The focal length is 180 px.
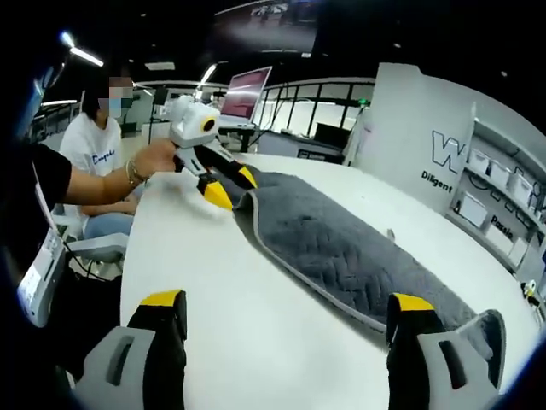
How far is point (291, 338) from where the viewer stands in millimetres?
127

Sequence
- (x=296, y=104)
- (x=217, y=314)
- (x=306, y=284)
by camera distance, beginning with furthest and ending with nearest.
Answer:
(x=296, y=104) → (x=306, y=284) → (x=217, y=314)

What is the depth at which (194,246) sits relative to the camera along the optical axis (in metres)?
0.199

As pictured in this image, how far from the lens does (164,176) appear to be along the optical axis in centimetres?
35.9

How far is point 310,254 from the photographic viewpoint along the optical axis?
0.691ft

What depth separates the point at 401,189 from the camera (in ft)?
7.531

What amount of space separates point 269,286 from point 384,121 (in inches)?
117.91

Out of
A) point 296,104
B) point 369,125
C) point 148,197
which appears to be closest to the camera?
point 148,197

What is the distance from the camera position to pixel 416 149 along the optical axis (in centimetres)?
198.9

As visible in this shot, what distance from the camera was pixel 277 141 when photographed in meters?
2.557

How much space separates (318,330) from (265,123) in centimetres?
668.6

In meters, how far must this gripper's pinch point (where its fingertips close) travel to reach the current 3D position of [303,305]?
0.052

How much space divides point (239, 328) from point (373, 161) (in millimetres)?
2950

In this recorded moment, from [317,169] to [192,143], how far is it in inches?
23.70

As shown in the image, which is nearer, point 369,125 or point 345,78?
point 369,125

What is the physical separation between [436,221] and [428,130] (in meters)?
2.211

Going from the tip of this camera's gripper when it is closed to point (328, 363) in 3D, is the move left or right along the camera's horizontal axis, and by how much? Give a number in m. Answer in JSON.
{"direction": "right", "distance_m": 0.025}

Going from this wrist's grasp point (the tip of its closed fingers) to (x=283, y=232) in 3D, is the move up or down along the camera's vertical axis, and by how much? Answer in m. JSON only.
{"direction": "up", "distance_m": 0.030}

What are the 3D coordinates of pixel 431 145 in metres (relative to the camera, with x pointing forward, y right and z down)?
(1.797, 2.097, -0.953)

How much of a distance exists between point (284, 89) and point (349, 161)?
163.96 inches

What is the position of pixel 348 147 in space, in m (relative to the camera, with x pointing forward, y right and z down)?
(2.515, 0.989, -0.998)

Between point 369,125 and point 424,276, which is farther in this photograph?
point 369,125

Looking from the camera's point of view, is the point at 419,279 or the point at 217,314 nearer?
the point at 217,314

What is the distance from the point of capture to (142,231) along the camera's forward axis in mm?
188

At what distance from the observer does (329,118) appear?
3936 mm

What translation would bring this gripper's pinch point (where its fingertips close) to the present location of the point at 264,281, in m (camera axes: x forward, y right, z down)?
(0.053, -0.031, 0.017)

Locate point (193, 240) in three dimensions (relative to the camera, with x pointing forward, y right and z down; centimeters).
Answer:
(20.8, -11.5, 3.5)
